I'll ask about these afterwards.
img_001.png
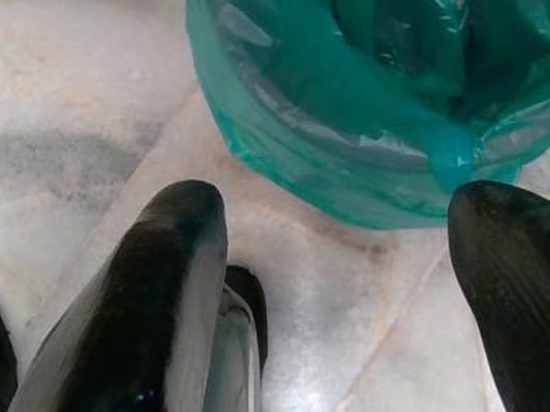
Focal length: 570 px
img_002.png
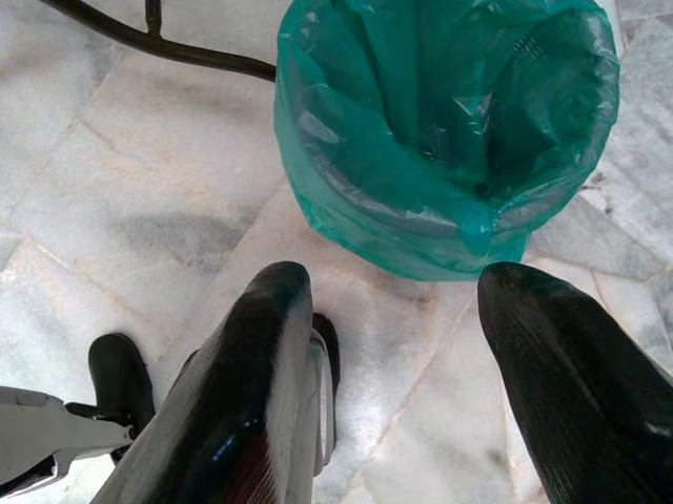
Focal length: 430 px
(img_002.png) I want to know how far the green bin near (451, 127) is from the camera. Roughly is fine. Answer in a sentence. From where the picture was taken, the green bin near (451, 127) is about 524 mm away.
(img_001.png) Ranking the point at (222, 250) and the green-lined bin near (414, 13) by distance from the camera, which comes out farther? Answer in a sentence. Between the point at (222, 250) and the green-lined bin near (414, 13), the one lying at greater depth is the green-lined bin near (414, 13).
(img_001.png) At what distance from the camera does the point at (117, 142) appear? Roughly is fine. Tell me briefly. The scene depth at the point at (117, 142) is 627 mm.
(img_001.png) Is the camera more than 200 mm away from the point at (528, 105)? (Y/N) Y
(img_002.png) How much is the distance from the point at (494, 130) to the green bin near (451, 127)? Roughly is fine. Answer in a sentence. The Euclidean distance from the point at (494, 130) to the green bin near (451, 127) measures 55 mm.
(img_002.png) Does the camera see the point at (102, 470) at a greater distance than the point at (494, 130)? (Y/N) Y
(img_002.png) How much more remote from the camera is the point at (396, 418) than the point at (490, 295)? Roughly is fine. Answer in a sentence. Along the viewing axis, the point at (396, 418) lies beyond the point at (490, 295) by 499 mm.
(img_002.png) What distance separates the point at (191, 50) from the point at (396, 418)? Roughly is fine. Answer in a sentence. Taking depth into account, the point at (191, 50) and the point at (396, 418) are 562 mm apart.
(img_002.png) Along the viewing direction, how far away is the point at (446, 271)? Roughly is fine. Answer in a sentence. From where the picture was taken, the point at (446, 271) is about 381 mm away.
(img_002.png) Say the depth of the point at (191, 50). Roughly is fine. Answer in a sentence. Seen from the camera, the point at (191, 50) lies at a depth of 529 mm.
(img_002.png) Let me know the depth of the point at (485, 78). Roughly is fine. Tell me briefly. The point at (485, 78) sits 453 mm from the camera.
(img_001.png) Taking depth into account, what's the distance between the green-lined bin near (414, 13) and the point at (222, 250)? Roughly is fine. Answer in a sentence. As the crow flies, the green-lined bin near (414, 13) to the point at (222, 250) is 480 mm.
